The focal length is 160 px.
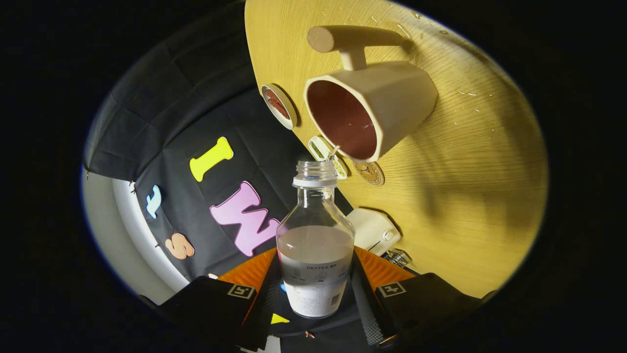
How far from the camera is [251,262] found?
106 mm

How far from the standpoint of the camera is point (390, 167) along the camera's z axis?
265mm

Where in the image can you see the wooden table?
[480,196]

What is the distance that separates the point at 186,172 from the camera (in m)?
0.698

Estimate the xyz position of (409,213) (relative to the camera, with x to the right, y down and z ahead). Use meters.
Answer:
(0.203, 0.078, 0.311)

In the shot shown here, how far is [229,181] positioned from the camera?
708mm

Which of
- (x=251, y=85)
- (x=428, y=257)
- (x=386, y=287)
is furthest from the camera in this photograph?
(x=251, y=85)

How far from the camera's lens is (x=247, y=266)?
9.9 centimetres

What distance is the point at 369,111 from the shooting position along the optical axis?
0.236ft

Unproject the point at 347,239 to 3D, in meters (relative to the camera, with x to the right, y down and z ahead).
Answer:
(0.021, 0.046, 0.107)

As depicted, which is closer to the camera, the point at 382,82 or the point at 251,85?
the point at 382,82

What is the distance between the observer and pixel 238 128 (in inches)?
29.32

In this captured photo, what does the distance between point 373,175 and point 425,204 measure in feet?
0.450

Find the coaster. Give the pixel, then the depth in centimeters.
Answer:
(369, 172), 34.2 centimeters

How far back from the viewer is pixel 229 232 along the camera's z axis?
67.9cm

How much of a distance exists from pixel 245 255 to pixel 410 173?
805 millimetres

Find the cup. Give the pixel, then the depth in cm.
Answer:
(373,111), 7.1 cm

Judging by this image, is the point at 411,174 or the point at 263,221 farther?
the point at 263,221

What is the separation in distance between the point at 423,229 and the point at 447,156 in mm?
237

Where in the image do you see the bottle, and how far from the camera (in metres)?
[316,245], 0.099 metres

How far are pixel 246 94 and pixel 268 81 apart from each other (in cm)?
51.2
